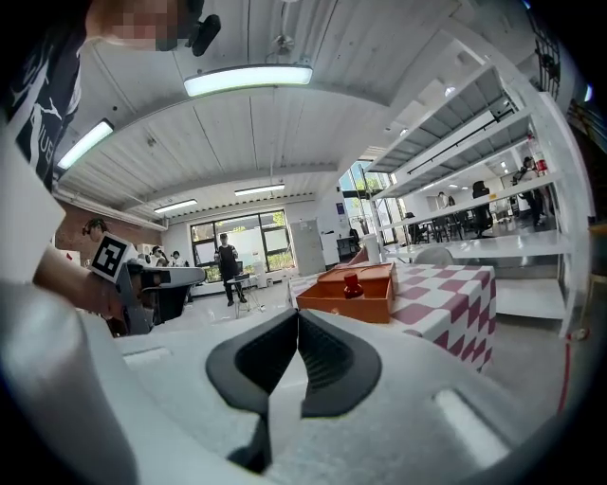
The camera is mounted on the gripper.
[INFO] the box at <355, 289>/the surface at <336, 246> closer to camera: The box at <355, 289>
[INFO] depth at the surface at <266, 119>: 1699 mm
[INFO] viewer distance to the surface at <214, 156>: 2149 mm
[INFO] the surface at <349, 298> vs the surface at <171, 277> farther: The surface at <349, 298>
[INFO] the surface at <278, 278> vs the surface at <329, 285> nearer: The surface at <329, 285>
[INFO] the box at <355, 289> / the surface at <336, 246> distance: 4317 mm
